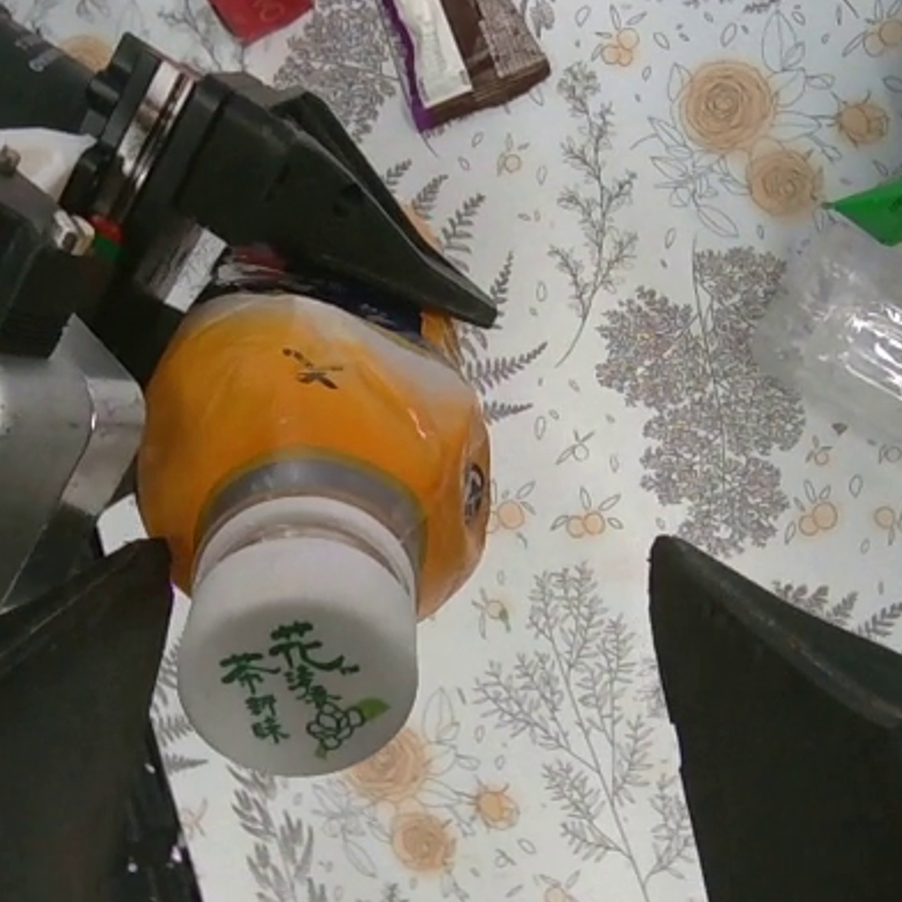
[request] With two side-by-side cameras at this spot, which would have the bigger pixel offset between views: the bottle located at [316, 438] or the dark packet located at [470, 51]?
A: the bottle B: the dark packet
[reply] A
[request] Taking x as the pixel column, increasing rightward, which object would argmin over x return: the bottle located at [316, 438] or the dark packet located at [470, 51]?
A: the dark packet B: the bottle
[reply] B
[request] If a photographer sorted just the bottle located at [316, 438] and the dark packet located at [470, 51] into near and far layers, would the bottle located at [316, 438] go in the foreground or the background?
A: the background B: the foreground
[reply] B
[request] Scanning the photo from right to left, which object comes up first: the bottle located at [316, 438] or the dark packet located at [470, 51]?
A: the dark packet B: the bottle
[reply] A
